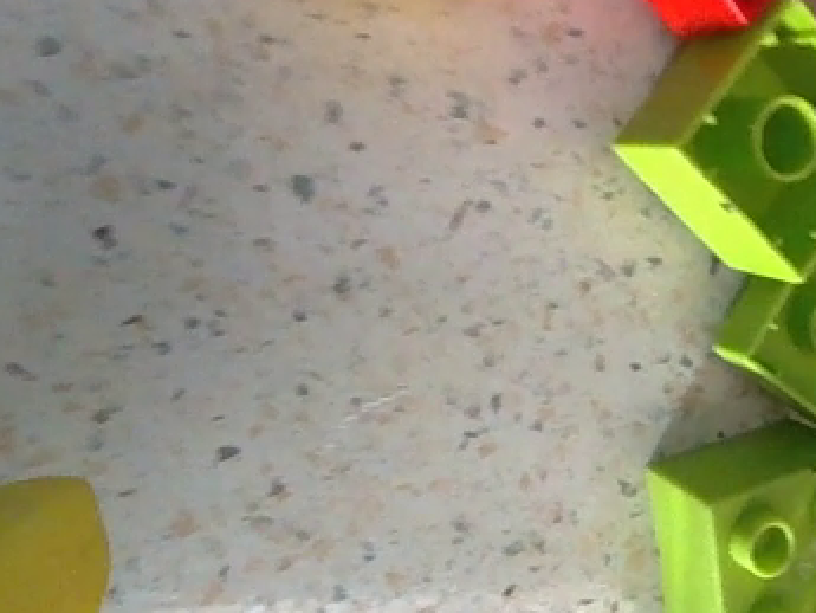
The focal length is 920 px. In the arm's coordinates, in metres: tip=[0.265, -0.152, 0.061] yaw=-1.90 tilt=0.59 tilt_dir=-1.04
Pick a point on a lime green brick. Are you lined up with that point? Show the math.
Lime green brick: pixel (762, 133)
Where the gripper would land: (372, 404)
Offset right in the image ≈ 0.058 m
Offset up in the image ≈ 0.041 m
Image right, in the arm's axes = (cos(yaw), sin(yaw)) = (cos(-1.90), sin(-1.90)) = (-0.323, -0.946)
Image up, in the arm's axes = (-sin(yaw), cos(yaw)) = (0.946, -0.323)
Move = offset right · image right + offset up · image up = 0.058 · (-0.323, -0.946) + 0.041 · (0.946, -0.323) = (0.020, -0.068) m
New position = tip + move = (0.265, -0.152) + (0.020, -0.068) = (0.285, -0.220) m
Length of the move = √(0.020² + (-0.068)²) = 0.071 m
Lined up (within 0.02 m)? 0.071 ≥ 0.02, so no
